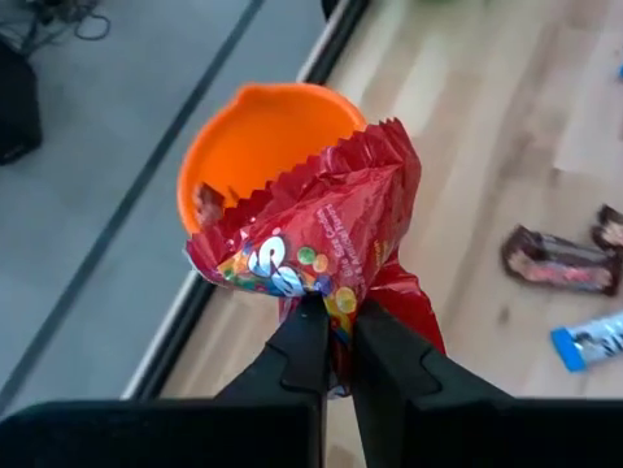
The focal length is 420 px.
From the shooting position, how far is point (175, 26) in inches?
81.60

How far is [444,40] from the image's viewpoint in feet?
1.658

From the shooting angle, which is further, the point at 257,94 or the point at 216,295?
the point at 216,295

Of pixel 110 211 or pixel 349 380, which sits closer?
pixel 349 380

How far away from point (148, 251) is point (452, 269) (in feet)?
4.627

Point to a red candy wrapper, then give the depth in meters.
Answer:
(316, 234), 0.099 meters

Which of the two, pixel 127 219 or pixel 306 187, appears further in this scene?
pixel 127 219

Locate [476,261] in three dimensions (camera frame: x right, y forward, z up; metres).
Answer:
(0.154, 0.397, -0.026)

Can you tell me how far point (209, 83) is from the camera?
1.844 meters

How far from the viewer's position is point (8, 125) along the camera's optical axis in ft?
6.098

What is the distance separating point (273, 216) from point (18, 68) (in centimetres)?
265.6

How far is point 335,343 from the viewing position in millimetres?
92

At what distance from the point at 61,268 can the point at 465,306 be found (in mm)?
1748

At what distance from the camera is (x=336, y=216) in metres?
0.099

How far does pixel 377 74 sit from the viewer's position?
515 mm

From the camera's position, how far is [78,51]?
88.16 inches

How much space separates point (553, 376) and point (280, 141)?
12.35 inches

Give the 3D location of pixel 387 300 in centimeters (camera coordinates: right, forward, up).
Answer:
(1.9, 10.9, -1.7)
